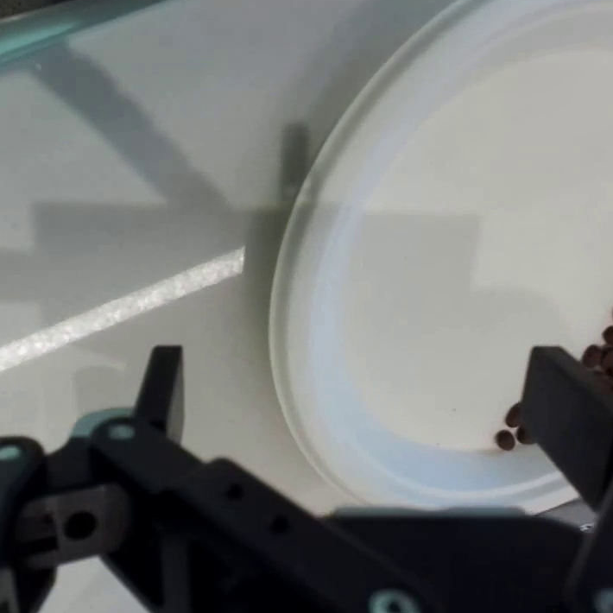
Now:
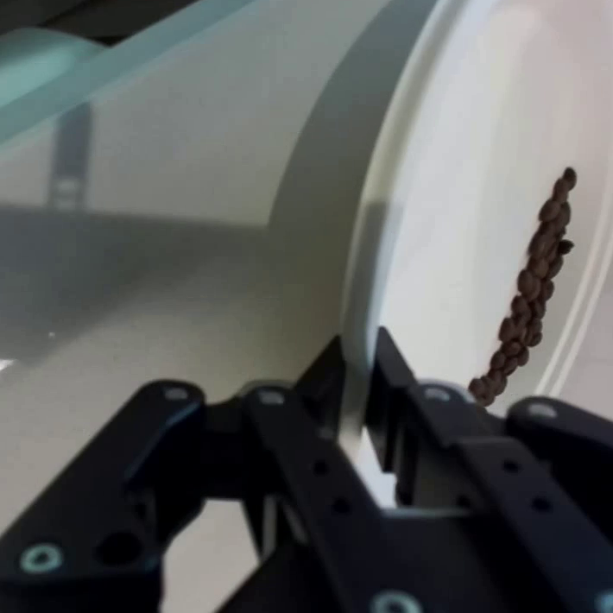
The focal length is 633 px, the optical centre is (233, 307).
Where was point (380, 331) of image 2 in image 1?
moved
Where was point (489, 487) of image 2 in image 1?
on the gripper
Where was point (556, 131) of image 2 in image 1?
out of view
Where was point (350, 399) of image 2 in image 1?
on the gripper
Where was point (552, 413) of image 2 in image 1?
on the gripper
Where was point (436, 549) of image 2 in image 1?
on the gripper
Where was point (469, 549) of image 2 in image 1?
on the gripper
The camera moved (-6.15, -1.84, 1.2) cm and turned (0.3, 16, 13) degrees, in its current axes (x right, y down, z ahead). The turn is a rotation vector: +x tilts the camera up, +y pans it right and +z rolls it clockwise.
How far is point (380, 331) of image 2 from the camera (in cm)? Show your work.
In image 1: it moved, so can't triangulate
Depth ≈ 16.1 cm
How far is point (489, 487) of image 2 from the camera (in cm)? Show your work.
In image 1: it moves with the camera, so can't triangulate
Depth ≈ 9.2 cm
